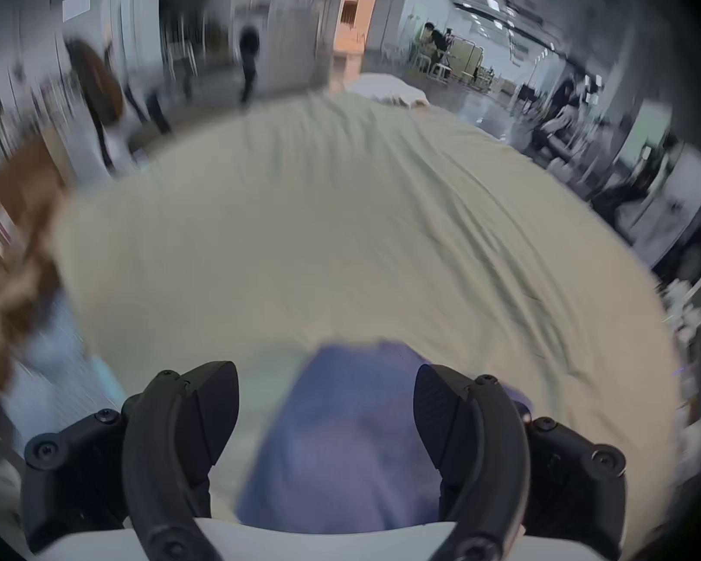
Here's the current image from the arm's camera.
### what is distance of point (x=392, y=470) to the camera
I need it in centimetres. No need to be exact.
I'd say 17 centimetres.

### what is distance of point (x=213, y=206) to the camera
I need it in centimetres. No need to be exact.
I'd say 32 centimetres.

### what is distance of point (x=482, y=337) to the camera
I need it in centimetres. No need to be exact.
I'd say 25 centimetres.

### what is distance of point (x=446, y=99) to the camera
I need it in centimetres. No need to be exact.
I'd say 305 centimetres.

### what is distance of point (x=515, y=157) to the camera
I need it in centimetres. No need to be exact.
I'd say 60 centimetres.

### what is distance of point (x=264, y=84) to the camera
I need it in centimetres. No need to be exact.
I'd say 156 centimetres.

